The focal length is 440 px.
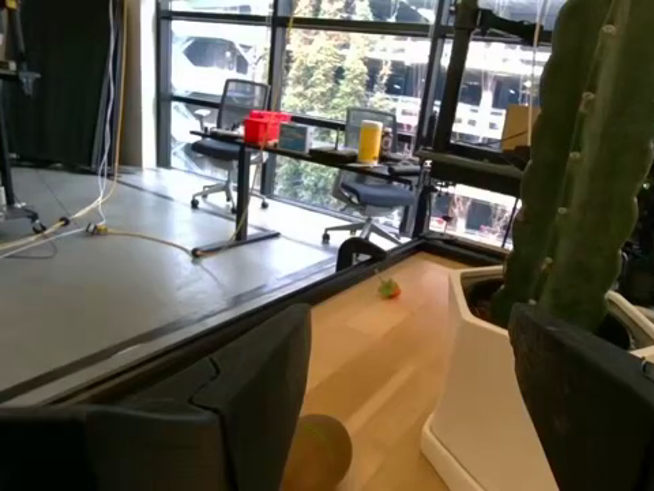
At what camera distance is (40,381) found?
62.99 inches

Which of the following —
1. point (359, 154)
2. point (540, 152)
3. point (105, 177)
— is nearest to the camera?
point (540, 152)

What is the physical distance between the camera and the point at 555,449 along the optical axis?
81 millimetres

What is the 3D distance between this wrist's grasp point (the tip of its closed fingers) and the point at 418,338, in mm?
412

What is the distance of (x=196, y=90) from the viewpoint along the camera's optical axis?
4401 mm

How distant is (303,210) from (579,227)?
3.765 m

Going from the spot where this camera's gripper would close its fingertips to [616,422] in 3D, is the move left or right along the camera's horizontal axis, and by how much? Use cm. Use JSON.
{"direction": "right", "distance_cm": 2.2}

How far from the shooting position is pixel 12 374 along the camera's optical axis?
63.79 inches

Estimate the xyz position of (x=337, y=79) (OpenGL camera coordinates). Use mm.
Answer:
(91, 1359, -3640)

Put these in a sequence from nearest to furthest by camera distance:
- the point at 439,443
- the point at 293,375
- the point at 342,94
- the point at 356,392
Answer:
the point at 293,375 → the point at 439,443 → the point at 356,392 → the point at 342,94

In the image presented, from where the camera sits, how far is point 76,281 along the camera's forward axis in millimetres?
2349

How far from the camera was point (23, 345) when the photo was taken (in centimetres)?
178.4

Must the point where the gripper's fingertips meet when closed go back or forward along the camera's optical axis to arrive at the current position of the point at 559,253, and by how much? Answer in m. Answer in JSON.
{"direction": "forward", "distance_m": 0.137}

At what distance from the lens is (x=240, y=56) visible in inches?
161.86

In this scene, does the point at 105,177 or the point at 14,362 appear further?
the point at 105,177

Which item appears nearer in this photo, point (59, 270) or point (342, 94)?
point (59, 270)

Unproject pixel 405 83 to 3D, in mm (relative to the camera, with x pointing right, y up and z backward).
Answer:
(620, 1270, -3430)

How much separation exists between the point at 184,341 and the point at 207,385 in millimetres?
377

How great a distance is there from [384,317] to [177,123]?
14.732ft

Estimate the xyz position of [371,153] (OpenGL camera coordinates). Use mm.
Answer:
(238, 484, -2320)

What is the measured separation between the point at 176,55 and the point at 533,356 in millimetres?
4936

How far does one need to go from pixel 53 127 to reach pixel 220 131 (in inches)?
90.19

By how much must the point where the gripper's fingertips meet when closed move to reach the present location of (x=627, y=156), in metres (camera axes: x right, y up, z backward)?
(0.143, 0.069, -0.117)

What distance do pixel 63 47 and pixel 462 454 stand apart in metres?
4.706

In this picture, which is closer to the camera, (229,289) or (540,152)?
(540,152)

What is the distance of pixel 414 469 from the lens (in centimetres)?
31.4

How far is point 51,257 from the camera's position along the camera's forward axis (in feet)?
8.538
